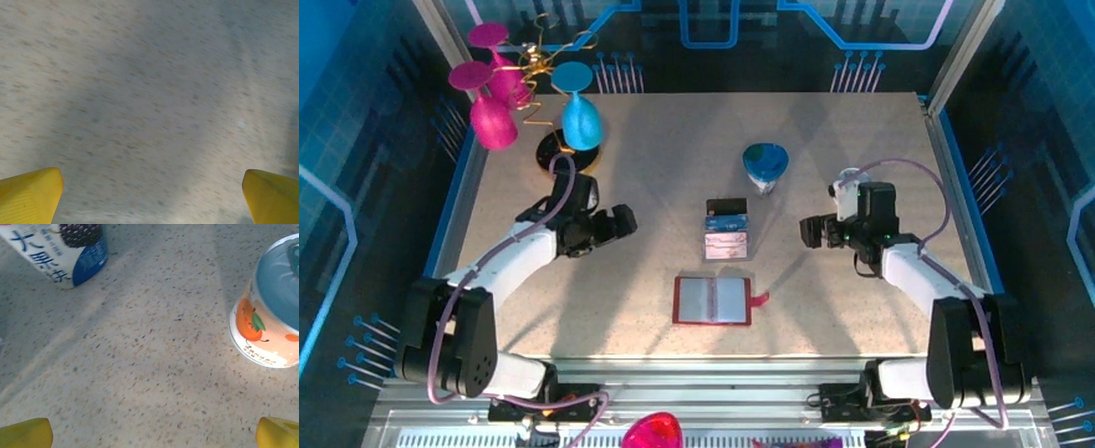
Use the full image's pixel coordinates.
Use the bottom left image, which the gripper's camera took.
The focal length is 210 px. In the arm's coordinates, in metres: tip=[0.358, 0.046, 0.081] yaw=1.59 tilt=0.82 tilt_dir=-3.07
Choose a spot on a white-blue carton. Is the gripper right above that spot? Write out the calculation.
White-blue carton: at (60, 250)
Spot straight below the gripper: (158, 428)
Gap right in the picture: about -0.072 m
Gap up in the picture: about 0.131 m
Picture right, in the arm's axes = (cos(yaw), sin(yaw)) = (cos(1.59), sin(1.59)) = (-0.019, 1.000)
Picture up, in the arm's axes = (-sin(yaw), cos(yaw)) = (-1.000, -0.019)
Move = gap right * picture right + gap up * picture up = -0.072 * (-0.019, 1.000) + 0.131 * (-1.000, -0.019) = (-0.130, -0.074) m
Goal = tip + move = (0.358, 0.046) + (-0.130, -0.074) = (0.228, -0.028) m
Length of the move = sqrt((-0.130)^2 + (-0.074)^2) = 0.150 m
Lined up (within 0.02 m)? 0.150 >= 0.02, so no
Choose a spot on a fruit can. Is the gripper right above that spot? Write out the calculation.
Fruit can: at (281, 313)
Spot straight below the gripper: (158, 428)
Gap right in the picture: about 0.073 m
Gap up in the picture: about 0.062 m
Picture right, in the arm's axes = (cos(yaw), sin(yaw)) = (cos(1.59), sin(1.59)) = (-0.019, 1.000)
Picture up, in the arm's axes = (-sin(yaw), cos(yaw)) = (-1.000, -0.019)
Move = gap right * picture right + gap up * picture up = 0.073 * (-0.019, 1.000) + 0.062 * (-1.000, -0.019) = (-0.063, 0.072) m
Goal = tip + move = (0.358, 0.046) + (-0.063, 0.072) = (0.295, 0.118) m
Length of the move = sqrt((-0.063)^2 + 0.072^2) = 0.096 m
Lined up (within 0.02 m)? 0.096 >= 0.02, so no
